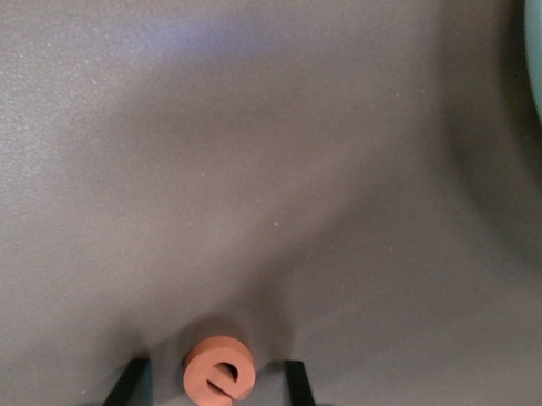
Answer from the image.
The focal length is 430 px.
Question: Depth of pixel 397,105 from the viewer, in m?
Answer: about 0.146 meters

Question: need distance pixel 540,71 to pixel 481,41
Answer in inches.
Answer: about 1.1 inches

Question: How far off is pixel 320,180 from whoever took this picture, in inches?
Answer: about 5.8 inches

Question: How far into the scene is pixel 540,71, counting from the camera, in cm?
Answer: about 12.3 centimeters

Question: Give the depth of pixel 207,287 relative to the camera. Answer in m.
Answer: about 0.150 meters

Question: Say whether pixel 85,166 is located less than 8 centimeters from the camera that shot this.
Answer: nope

